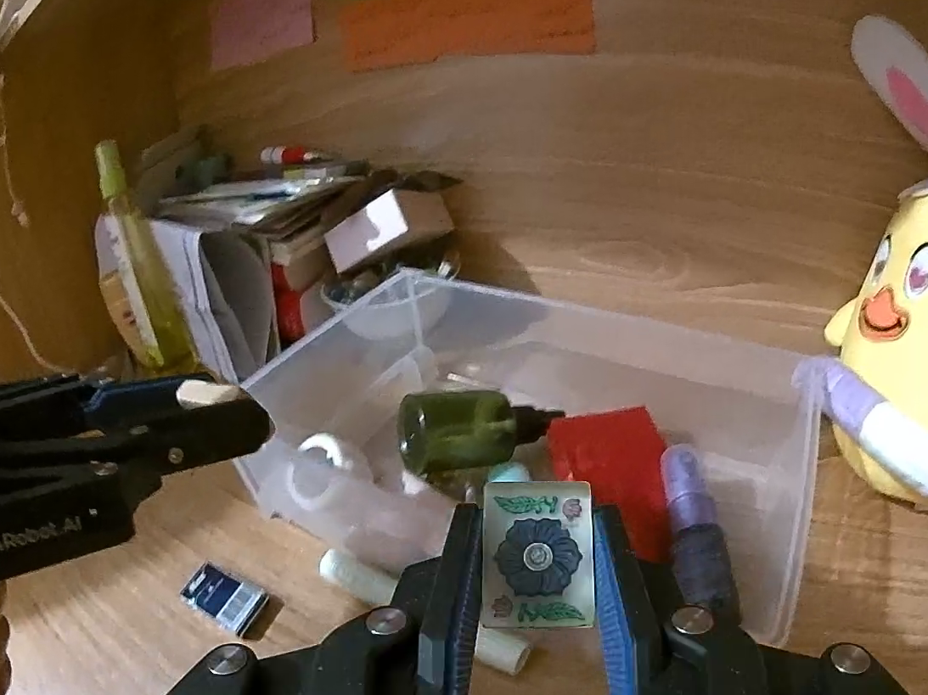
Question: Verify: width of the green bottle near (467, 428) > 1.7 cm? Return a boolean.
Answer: true

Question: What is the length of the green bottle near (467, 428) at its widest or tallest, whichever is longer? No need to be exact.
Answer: 9 cm

